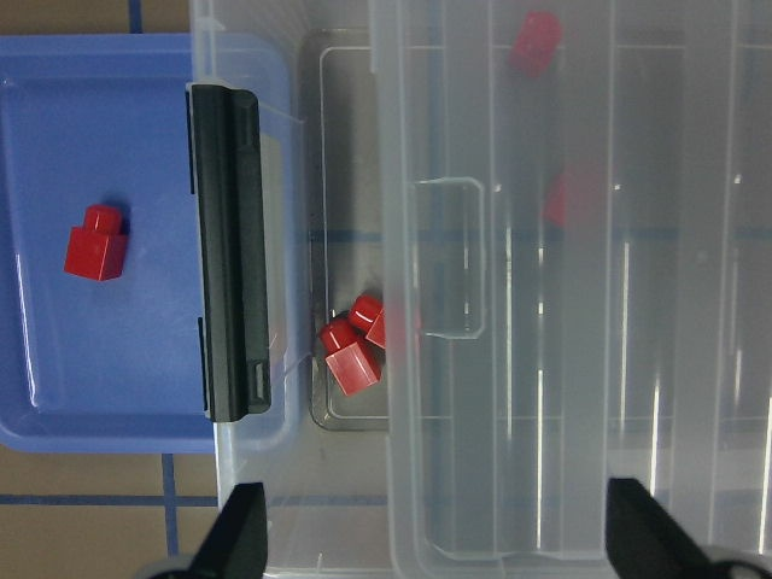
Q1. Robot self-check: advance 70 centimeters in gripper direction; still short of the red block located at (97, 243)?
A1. no

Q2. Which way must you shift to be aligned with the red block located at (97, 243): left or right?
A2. left

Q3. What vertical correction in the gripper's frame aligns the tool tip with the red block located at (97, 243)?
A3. up 6.4 centimeters

